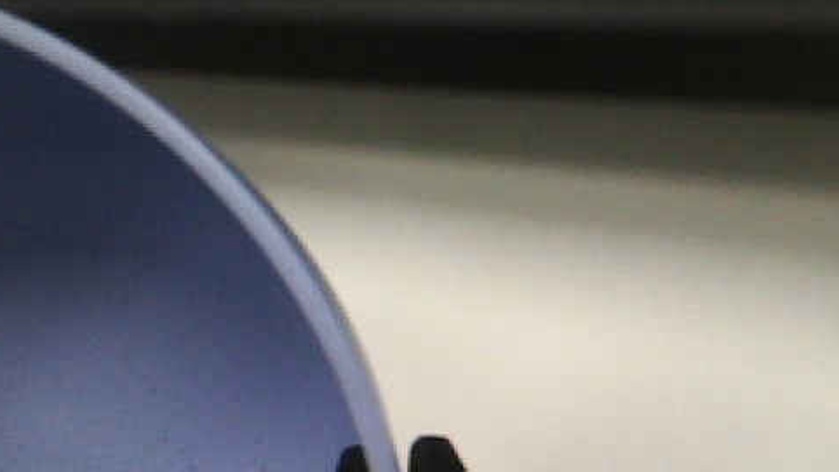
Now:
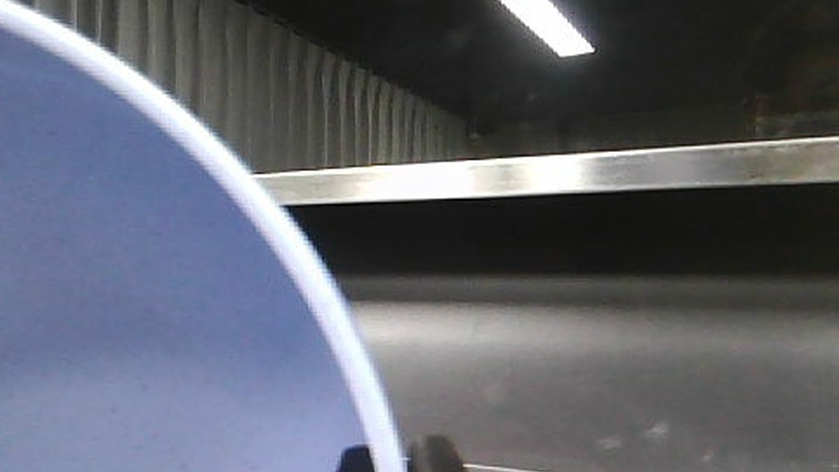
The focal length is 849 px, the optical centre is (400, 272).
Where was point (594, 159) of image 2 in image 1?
out of view
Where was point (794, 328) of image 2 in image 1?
out of view
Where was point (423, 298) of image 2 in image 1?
out of view
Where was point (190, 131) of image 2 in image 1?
moved
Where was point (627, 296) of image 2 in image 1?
out of view
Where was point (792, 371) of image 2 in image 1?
out of view
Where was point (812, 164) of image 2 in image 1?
out of view
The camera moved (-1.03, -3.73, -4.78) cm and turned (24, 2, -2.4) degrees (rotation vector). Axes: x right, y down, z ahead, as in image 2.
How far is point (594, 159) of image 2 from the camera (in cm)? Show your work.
Match in image 1: out of view, so can't triangulate
Depth by eye: about 27.6 cm
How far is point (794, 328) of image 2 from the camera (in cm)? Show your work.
Match in image 1: out of view, so can't triangulate
Depth by eye: about 29.5 cm
